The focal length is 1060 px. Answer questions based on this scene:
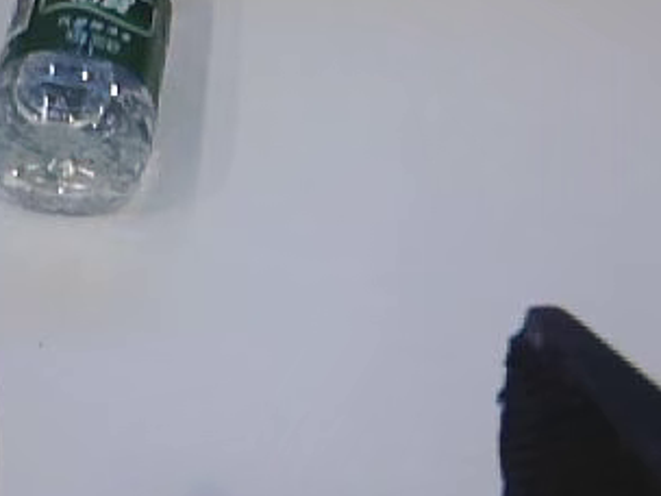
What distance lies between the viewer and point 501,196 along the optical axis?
425 millimetres

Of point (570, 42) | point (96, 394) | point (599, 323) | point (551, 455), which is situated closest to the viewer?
point (551, 455)

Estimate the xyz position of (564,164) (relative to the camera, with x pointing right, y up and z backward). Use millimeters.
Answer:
(94, 34, -438)

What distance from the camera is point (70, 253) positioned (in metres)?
0.384

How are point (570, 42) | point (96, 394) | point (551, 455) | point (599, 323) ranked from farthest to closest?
point (570, 42) → point (599, 323) → point (96, 394) → point (551, 455)

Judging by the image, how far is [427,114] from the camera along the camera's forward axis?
17.40 inches

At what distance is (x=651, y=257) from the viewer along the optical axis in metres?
0.419

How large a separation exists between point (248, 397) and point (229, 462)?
0.91 inches

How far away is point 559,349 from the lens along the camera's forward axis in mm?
109

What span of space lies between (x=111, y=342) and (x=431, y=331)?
11.2 centimetres

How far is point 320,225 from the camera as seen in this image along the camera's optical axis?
405 millimetres

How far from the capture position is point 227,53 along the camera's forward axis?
1.463 ft

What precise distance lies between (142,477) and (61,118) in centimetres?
12.0

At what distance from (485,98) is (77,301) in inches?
7.50

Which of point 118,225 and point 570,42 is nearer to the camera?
point 118,225

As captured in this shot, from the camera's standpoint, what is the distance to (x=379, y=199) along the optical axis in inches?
16.38

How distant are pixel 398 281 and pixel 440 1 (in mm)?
151

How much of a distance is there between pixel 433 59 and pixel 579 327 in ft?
1.166

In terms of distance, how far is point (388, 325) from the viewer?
0.387 m

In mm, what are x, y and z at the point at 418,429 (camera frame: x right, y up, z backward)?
(29, -59, -368)

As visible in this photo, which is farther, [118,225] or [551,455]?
[118,225]

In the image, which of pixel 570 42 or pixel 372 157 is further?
pixel 570 42

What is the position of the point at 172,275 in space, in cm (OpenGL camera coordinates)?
(-5.7, -1.0, -38.5)
